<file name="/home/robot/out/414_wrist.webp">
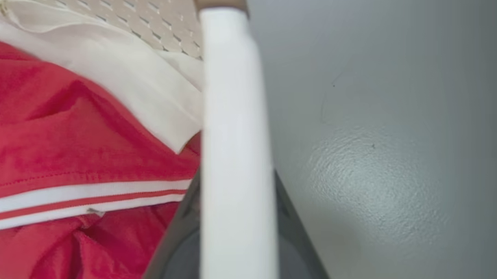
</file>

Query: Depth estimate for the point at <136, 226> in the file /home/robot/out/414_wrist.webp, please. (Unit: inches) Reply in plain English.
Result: It's 6.4 inches away.
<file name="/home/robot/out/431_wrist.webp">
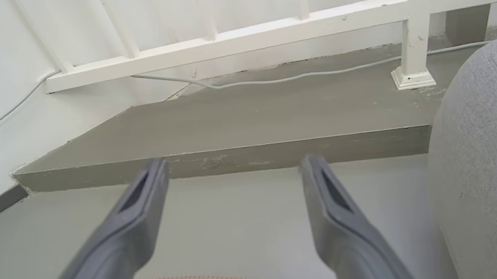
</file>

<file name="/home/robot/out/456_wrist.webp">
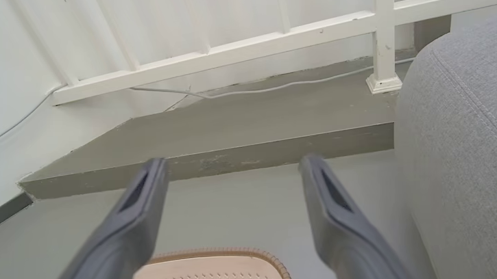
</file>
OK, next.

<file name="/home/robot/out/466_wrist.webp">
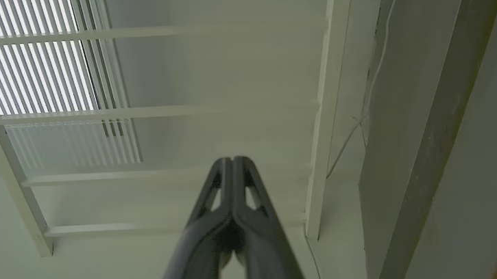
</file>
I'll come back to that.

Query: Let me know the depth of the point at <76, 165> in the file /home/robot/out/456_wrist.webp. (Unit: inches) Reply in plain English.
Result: 35.8 inches or so.
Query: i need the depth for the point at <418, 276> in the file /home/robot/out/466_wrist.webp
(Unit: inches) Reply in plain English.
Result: It's 36.1 inches away.
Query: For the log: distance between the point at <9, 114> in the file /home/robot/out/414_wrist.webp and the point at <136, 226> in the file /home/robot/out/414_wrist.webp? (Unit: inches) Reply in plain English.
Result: roughly 3.3 inches
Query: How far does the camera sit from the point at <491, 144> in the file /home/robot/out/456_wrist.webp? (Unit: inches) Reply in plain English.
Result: That's 11.7 inches.
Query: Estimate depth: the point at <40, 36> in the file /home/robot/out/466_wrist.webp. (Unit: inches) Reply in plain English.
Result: It's 28.7 inches away.
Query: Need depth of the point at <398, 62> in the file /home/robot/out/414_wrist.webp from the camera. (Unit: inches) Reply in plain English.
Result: 8.7 inches or so.
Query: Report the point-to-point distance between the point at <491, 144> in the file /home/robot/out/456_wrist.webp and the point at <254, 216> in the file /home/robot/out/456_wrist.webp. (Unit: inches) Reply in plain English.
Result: Around 18.7 inches.
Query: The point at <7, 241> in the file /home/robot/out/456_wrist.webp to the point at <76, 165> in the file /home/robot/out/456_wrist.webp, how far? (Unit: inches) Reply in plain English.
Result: It's about 10.4 inches.
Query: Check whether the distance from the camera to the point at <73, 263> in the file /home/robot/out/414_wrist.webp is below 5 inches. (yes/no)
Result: No
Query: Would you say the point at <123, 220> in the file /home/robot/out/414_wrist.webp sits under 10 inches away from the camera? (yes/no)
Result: Yes
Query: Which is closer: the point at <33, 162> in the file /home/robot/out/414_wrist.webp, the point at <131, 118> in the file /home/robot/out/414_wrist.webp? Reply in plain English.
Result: The point at <33, 162> in the file /home/robot/out/414_wrist.webp is closer.
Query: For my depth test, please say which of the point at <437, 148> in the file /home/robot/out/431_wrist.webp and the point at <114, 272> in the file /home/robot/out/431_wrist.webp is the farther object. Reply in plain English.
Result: The point at <437, 148> in the file /home/robot/out/431_wrist.webp.
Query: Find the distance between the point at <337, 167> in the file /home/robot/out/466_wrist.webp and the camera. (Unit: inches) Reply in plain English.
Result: The camera is 44.2 inches from the point at <337, 167> in the file /home/robot/out/466_wrist.webp.
